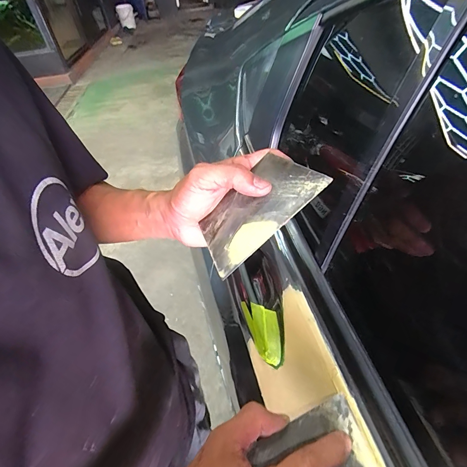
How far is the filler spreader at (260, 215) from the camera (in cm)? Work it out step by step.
Endpoints: (219, 276), (328, 176)
Real span ≈ 13.7 cm
Span in the image = sqrt((328 - 219)^2 + (276 - 176)^2) = 148 px
Focal length ≈ 310 px
Depth = focal length * real span / span in the image = 310 * 13.7 / 148 = 28.7 cm
